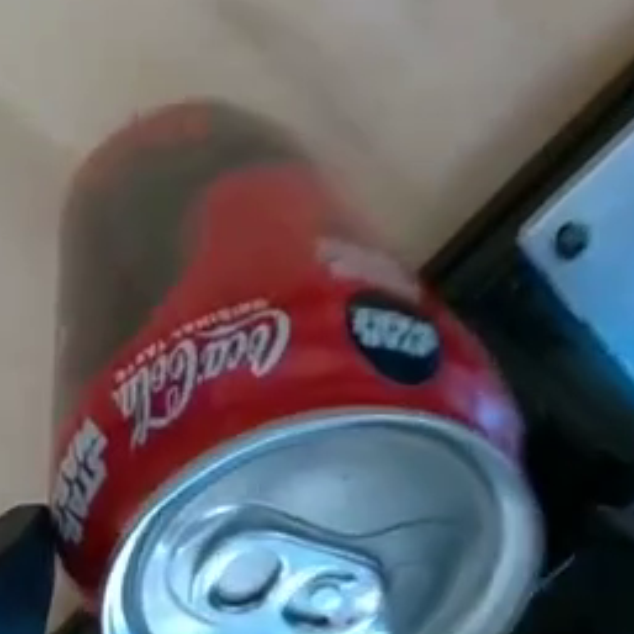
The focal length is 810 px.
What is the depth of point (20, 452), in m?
0.22
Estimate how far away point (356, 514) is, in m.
0.09
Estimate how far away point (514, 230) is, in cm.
19.2
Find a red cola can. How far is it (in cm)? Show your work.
Location: (292, 502)
Opposite edges: (56, 453), (493, 370)
Span in the image = sqrt((493 - 56)^2 + (453 - 370)^2) = 445 px
True span: about 5.2 cm
Distance from the camera = focal length * true span / span in the image = 810 * 5.2 / 445 = 9.5 cm
